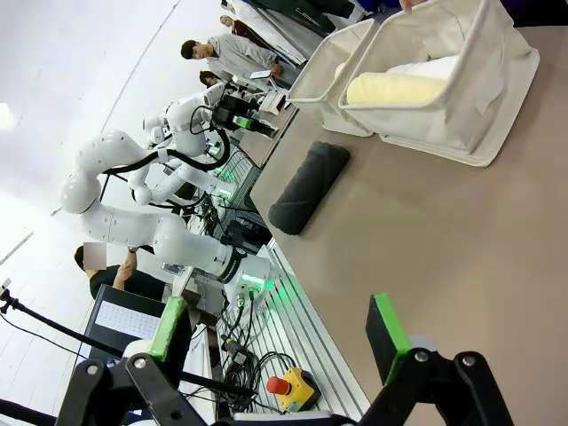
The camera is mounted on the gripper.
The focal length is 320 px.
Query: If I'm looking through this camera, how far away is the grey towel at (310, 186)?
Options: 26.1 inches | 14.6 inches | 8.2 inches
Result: 26.1 inches
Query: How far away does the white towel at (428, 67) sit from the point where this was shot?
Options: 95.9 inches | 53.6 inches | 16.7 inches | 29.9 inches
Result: 16.7 inches
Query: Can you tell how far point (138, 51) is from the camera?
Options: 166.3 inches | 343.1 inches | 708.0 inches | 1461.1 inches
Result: 166.3 inches
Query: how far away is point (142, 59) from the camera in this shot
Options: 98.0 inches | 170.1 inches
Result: 170.1 inches
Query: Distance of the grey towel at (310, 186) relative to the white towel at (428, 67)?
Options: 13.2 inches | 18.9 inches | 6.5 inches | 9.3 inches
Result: 13.2 inches
